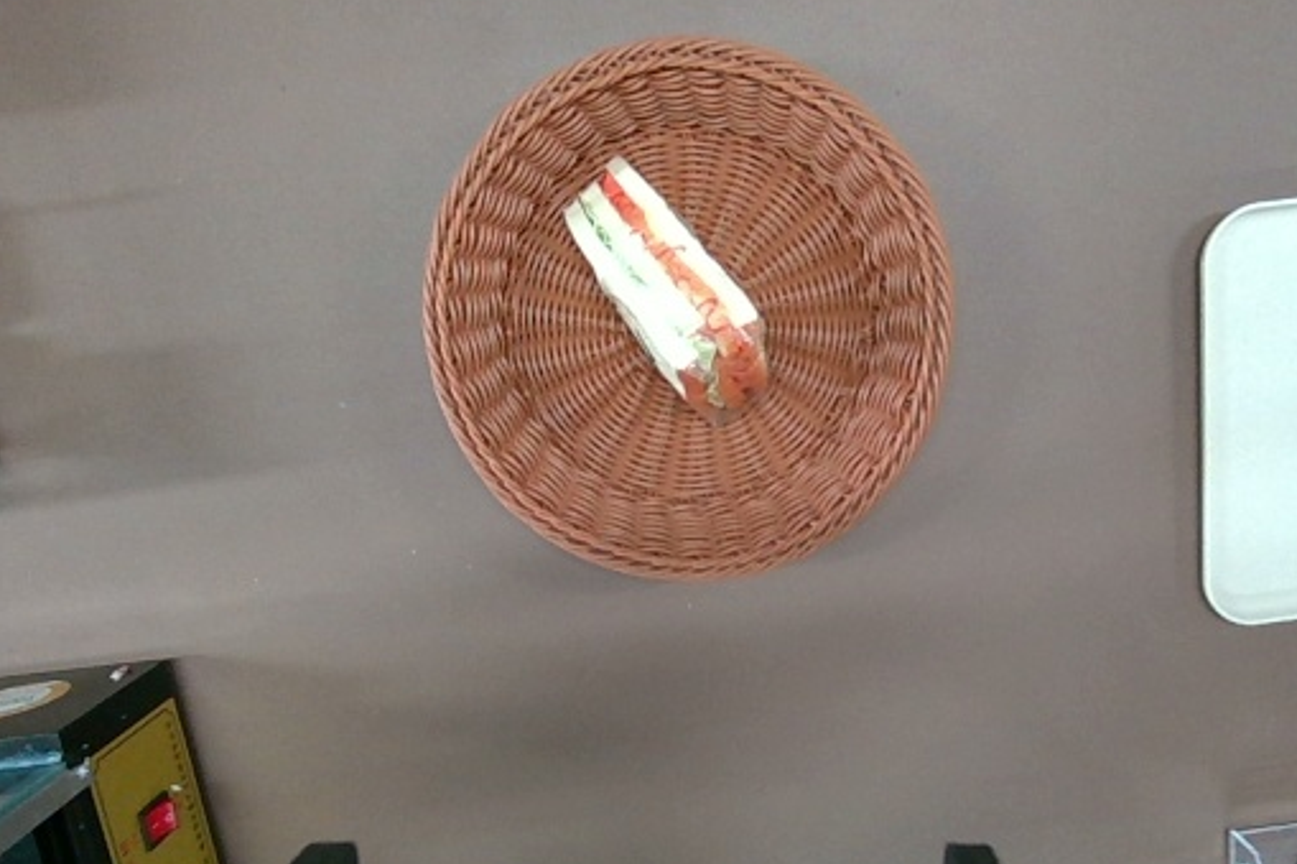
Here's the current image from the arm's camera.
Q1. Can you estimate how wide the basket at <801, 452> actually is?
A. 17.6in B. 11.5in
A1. B.

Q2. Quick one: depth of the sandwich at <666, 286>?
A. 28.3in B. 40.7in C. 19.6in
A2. C.

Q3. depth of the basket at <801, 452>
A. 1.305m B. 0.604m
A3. B.

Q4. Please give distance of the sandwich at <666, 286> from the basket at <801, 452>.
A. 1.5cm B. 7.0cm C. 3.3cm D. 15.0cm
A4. D.

